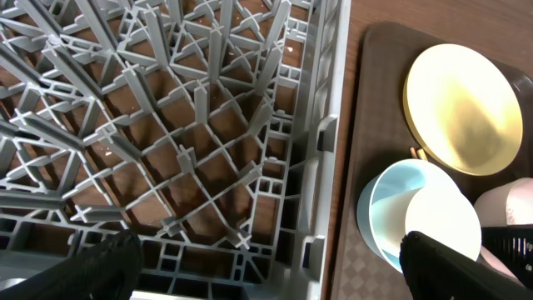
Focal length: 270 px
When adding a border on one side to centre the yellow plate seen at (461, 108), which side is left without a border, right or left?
Left.
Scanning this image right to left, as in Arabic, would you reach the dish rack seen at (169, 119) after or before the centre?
After.
